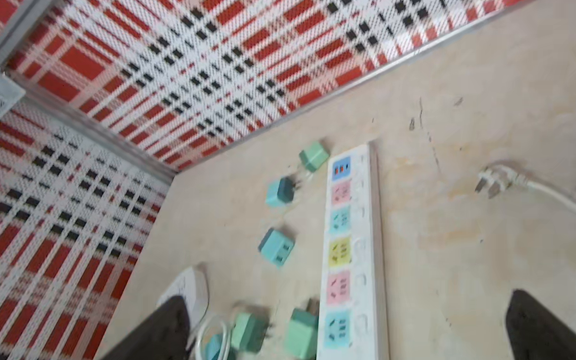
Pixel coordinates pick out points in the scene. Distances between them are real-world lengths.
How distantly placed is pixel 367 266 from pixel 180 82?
1.991 feet

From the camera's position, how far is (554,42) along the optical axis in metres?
0.364

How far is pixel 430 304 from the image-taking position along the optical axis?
1.139ft

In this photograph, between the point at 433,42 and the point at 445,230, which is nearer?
the point at 445,230

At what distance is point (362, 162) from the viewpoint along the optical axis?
0.477 m

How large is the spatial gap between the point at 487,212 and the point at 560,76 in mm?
192

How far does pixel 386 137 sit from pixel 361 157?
6.3 cm

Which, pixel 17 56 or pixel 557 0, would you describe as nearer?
pixel 557 0

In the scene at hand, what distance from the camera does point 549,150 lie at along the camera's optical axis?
0.319 meters

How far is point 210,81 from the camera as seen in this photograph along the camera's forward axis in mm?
769

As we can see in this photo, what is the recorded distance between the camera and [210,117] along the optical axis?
87.0 centimetres

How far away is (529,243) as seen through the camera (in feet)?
0.985

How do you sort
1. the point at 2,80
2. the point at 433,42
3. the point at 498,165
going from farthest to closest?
the point at 2,80 > the point at 433,42 > the point at 498,165

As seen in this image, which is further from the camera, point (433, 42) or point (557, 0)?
point (433, 42)

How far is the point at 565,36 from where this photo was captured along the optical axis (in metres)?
0.356

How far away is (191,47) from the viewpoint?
2.286 ft

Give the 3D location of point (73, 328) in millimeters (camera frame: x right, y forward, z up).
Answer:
(-450, 841, -288)

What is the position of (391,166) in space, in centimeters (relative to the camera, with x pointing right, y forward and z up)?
(15.8, 47.1, 1.9)

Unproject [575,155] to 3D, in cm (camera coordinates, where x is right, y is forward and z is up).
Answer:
(30.6, 29.8, 2.2)

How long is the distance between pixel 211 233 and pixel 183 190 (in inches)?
9.77

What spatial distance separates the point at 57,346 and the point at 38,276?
141mm

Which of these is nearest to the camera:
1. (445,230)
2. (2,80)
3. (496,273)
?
(496,273)

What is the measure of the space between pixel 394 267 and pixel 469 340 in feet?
0.362
